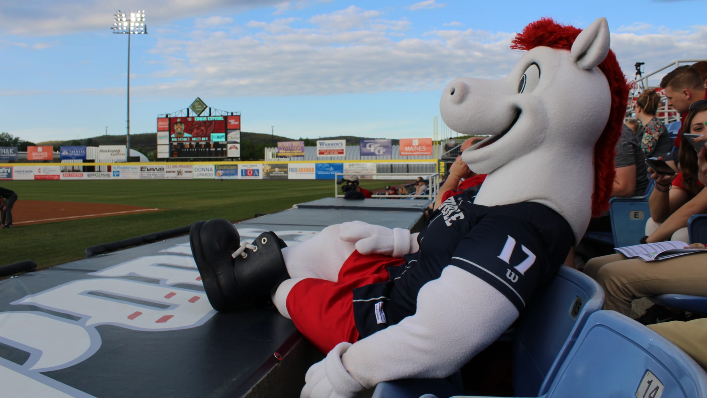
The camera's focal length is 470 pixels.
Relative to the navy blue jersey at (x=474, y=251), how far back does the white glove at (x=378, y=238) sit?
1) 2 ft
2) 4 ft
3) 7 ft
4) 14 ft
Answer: 1) 2 ft
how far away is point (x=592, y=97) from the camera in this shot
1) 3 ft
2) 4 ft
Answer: 2) 4 ft
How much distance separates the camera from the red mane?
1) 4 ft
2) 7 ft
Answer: 1) 4 ft
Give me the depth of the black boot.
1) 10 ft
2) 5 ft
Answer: 2) 5 ft
